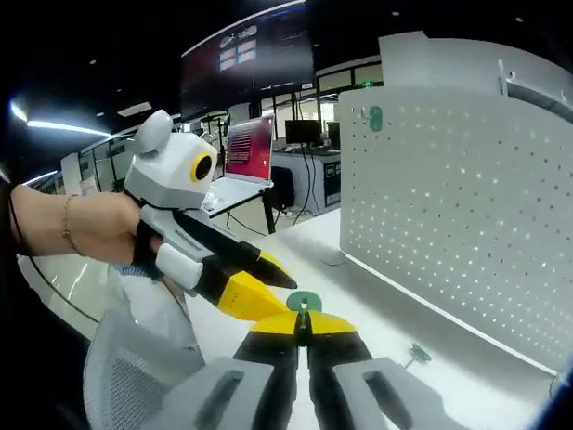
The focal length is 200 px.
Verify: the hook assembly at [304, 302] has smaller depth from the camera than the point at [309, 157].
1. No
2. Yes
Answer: 2
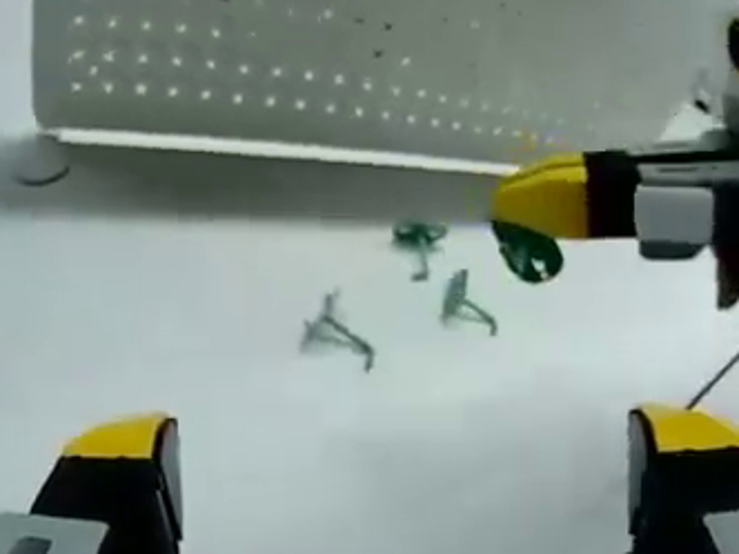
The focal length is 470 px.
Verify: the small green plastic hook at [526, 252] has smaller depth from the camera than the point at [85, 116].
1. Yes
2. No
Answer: 1
